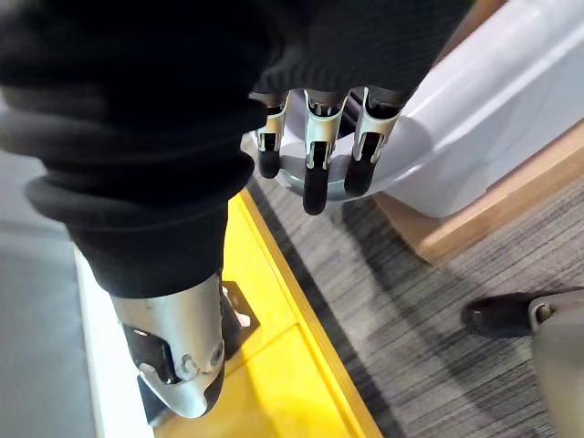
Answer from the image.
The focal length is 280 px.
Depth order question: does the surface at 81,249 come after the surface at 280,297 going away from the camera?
nope
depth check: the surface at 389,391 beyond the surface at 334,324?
nope
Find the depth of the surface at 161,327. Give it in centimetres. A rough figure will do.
8
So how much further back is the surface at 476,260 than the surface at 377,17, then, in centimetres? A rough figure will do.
46
